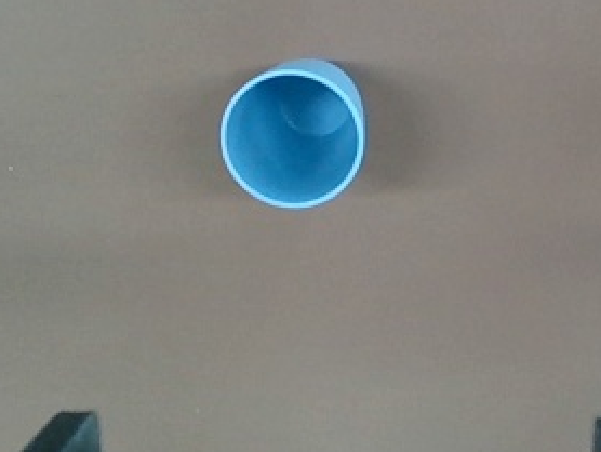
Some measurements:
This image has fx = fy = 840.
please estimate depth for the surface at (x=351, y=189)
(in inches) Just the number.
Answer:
22.6
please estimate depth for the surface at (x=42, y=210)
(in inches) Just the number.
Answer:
24.0
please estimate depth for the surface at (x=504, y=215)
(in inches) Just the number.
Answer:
22.2
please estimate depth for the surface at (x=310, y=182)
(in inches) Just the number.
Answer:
19.4
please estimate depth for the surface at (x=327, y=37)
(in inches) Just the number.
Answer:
21.2
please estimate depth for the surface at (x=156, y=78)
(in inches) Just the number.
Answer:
22.2
